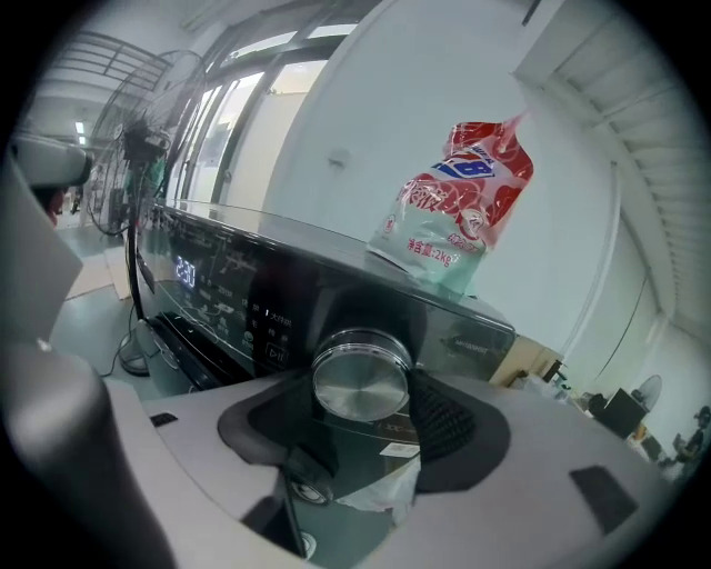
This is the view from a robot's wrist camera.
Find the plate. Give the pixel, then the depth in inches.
not found
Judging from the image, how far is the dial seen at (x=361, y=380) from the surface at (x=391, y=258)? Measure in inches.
roughly 5.3 inches
